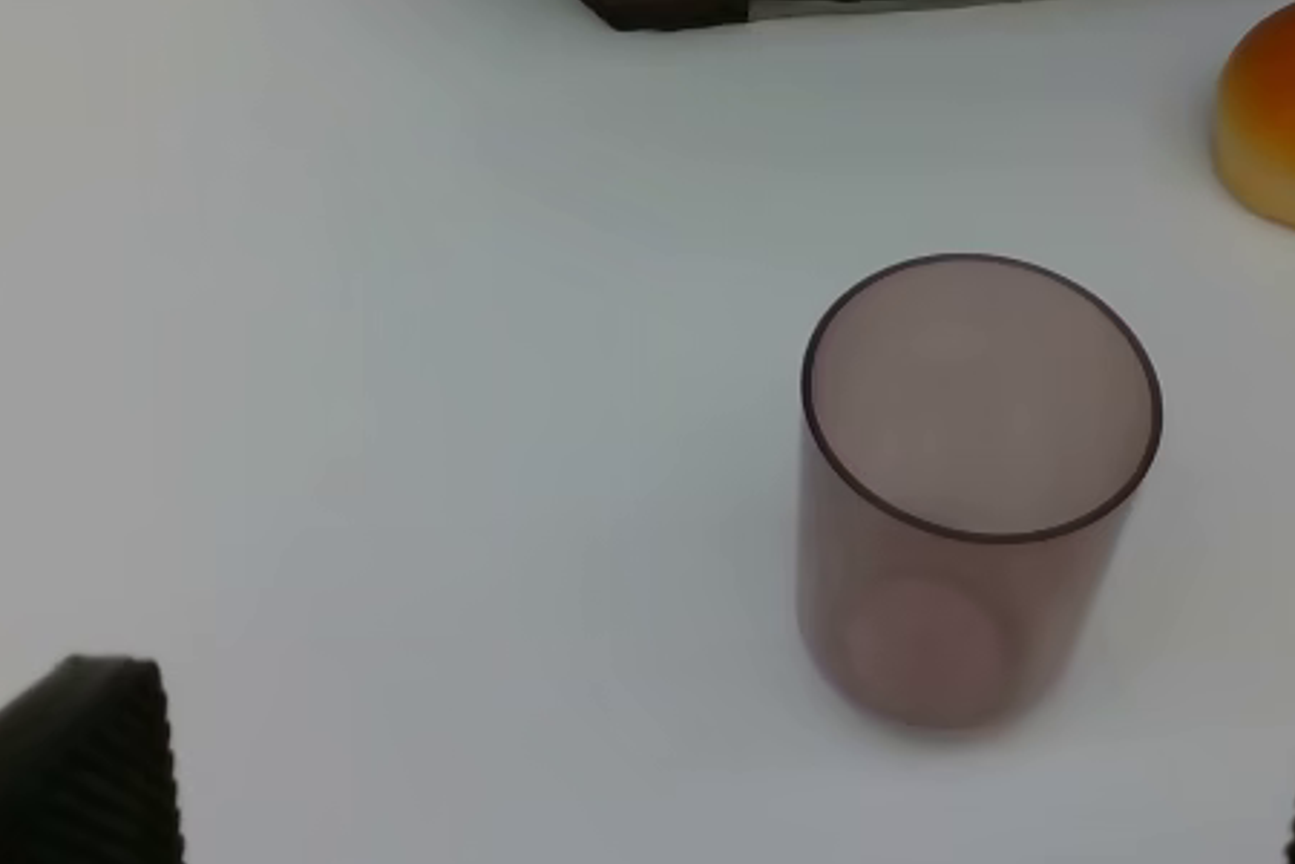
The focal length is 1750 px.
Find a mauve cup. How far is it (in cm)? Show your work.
Location: (979, 396)
Edges: (974, 728), (986, 256)
Size in the image = √((986 − 974)² + (728 − 256)²) = 472 px
Actual size ≈ 10.3 cm
Depth = focal length × actual size / size in the image = 1750 × 10.3 / 472 = 38.2 cm
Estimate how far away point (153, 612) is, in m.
0.411
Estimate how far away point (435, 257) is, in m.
0.480
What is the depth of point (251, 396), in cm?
45.0
